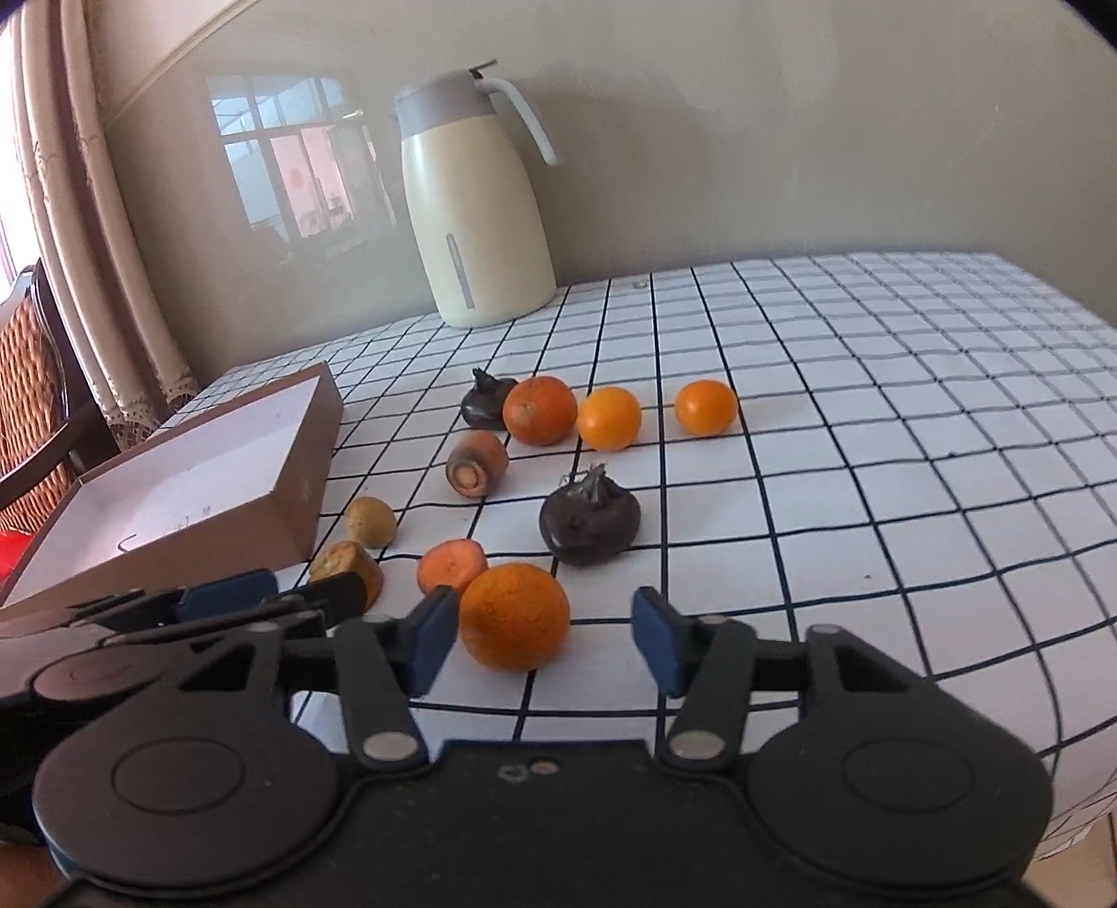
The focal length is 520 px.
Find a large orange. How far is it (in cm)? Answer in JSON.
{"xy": [541, 408], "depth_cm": 28.9}
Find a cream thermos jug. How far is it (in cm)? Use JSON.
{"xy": [471, 200], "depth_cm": 44.7}
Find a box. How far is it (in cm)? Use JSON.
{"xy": [218, 496], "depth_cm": 35.6}
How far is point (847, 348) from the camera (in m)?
0.321
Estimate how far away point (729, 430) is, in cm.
27.6
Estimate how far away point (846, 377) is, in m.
0.291
